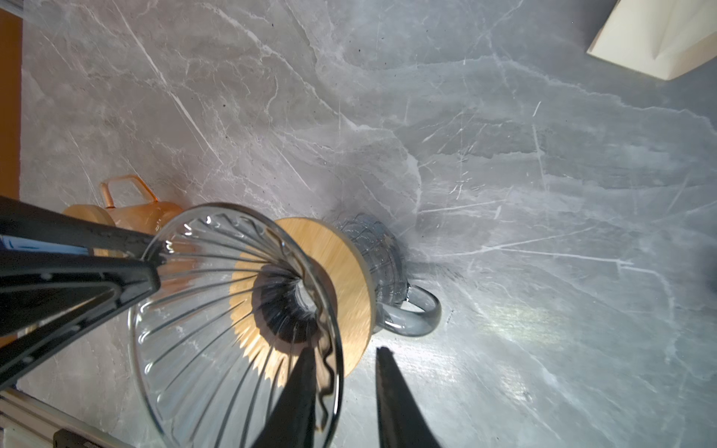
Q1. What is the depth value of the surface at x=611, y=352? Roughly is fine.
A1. 19 cm

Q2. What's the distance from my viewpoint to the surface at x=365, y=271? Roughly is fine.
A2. 14 cm

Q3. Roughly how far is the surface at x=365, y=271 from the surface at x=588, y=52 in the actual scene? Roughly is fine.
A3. 23 cm

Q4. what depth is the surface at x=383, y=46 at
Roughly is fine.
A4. 25 cm

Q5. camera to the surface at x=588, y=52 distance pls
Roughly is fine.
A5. 19 cm

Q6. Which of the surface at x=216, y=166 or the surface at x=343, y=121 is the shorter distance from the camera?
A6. the surface at x=343, y=121

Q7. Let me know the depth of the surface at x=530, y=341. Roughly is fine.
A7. 21 cm

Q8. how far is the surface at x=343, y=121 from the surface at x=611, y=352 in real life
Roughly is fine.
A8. 29 cm

